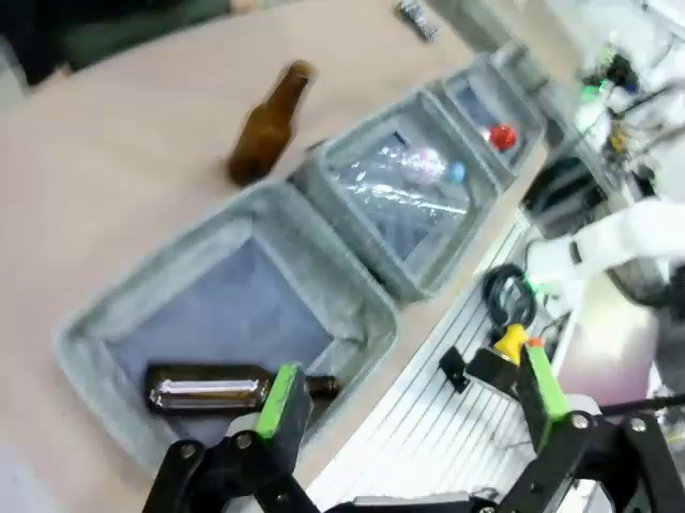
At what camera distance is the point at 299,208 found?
1.325ft

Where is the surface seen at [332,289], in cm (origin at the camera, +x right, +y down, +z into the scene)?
(-1.3, 3.1, 45.1)

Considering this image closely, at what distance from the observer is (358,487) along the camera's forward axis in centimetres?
54.9

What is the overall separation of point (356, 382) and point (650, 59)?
2152 millimetres

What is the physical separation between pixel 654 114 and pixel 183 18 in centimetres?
224.4

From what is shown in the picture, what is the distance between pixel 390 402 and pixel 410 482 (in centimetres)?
15.3

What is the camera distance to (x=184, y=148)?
44.6 centimetres

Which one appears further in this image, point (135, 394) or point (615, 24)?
point (615, 24)

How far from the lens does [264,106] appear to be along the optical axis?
13.94 inches

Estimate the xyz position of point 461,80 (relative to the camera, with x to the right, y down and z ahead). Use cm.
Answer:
(26.2, -40.2, 76.7)

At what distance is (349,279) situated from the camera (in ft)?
1.41

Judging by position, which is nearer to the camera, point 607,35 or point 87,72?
point 87,72

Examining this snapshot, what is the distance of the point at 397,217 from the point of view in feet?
1.83

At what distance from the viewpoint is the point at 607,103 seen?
1434 millimetres

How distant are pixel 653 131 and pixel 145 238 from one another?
93.50 inches

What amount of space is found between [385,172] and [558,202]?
5.774 feet

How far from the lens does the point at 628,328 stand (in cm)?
90.5

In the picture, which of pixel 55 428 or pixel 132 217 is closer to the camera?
pixel 55 428

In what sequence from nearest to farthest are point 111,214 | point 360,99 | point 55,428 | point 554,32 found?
point 55,428 < point 111,214 < point 360,99 < point 554,32

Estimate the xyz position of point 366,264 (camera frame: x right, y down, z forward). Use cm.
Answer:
(2.7, 0.2, 44.9)

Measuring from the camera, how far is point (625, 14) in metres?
1.67

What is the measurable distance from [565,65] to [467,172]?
5.419 ft

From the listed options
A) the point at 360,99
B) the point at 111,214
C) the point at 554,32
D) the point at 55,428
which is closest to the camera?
the point at 55,428
